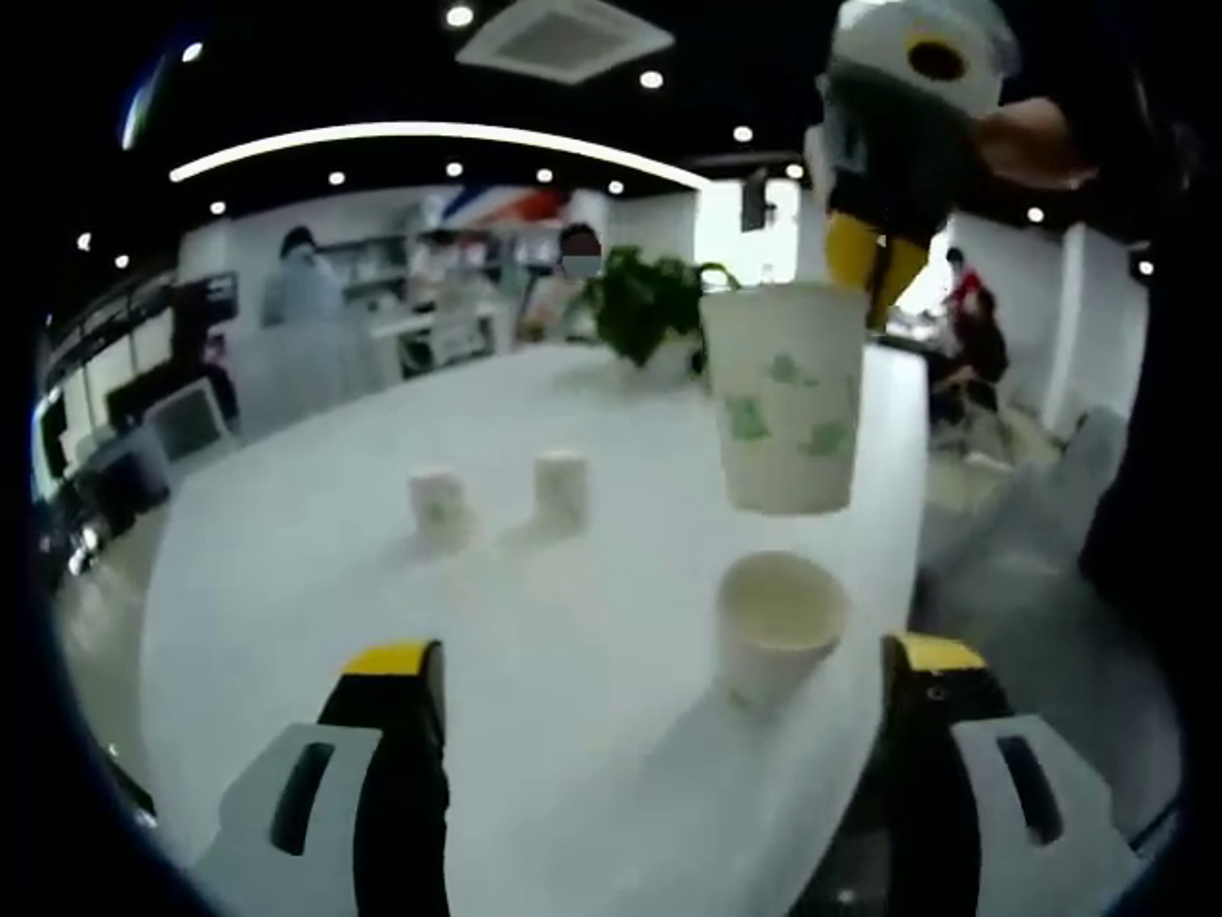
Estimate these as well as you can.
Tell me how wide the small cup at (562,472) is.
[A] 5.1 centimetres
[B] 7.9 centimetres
A
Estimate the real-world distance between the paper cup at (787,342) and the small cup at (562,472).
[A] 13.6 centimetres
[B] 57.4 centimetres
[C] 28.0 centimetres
C
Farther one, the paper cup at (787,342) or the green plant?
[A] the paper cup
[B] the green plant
B
